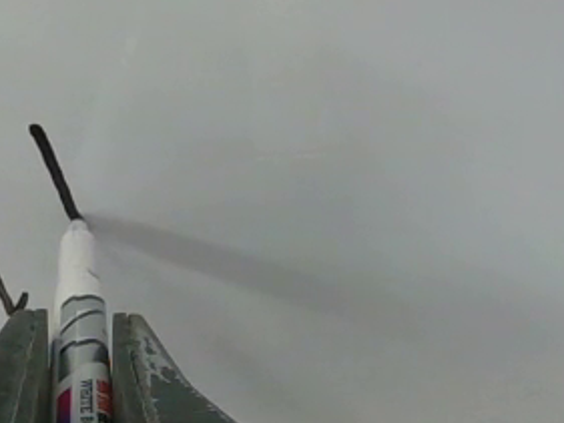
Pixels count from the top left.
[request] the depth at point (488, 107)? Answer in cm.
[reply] It's about 18.4 cm away.
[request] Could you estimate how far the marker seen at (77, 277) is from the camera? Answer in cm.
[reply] 16.0 cm.
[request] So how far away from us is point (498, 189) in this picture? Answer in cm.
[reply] Somewhere near 19.6 cm.
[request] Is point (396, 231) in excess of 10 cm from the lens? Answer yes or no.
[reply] yes
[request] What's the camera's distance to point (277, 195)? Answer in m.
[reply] Around 0.194 m.
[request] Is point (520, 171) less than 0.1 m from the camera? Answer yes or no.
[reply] no
